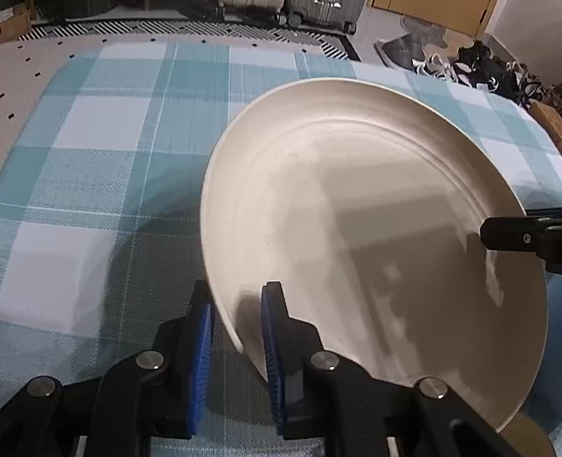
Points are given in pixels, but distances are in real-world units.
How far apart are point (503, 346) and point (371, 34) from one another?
2105 millimetres

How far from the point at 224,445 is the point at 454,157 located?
24.7 centimetres

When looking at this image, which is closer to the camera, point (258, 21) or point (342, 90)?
point (342, 90)

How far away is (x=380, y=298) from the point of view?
18.4 cm

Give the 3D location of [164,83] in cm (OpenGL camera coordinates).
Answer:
(-13.1, 16.6, -36.6)

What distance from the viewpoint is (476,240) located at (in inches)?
8.50

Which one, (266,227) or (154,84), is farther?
(154,84)

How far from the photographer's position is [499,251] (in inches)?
8.31

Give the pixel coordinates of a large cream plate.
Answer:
(368, 236)

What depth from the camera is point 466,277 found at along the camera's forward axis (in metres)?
0.201

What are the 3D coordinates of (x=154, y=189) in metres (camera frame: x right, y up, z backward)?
(-0.107, 0.033, -0.286)

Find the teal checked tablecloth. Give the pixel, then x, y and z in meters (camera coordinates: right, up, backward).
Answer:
[108,160], at (-0.157, 0.061, -0.292)

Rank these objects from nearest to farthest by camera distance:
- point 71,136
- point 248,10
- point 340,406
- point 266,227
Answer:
point 340,406 → point 266,227 → point 71,136 → point 248,10

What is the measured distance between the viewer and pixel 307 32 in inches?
66.05

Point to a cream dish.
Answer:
[531, 450]

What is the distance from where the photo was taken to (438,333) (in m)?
0.181

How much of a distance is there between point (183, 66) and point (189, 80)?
0.033 m

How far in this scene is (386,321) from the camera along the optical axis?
178 millimetres

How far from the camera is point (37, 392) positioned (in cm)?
5.9

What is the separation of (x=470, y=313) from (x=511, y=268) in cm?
4.9
